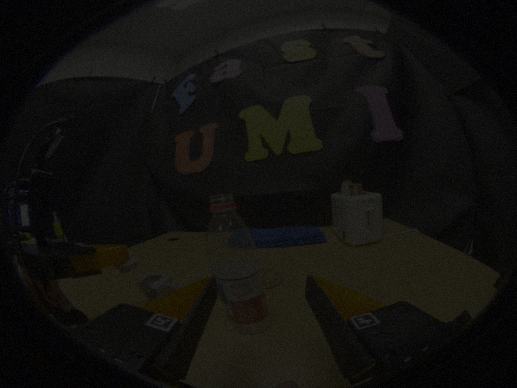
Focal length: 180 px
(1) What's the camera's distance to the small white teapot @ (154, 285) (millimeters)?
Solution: ~248mm
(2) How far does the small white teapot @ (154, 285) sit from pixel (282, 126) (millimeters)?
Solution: ~806mm
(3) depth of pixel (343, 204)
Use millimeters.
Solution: ~505mm
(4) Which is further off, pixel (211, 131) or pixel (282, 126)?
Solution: Pixel (211, 131)
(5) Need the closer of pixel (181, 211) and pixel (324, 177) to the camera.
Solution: Pixel (324, 177)
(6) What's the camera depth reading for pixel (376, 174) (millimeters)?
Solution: ~614mm
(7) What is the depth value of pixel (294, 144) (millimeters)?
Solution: ~740mm
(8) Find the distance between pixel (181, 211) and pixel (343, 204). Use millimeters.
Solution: ~853mm
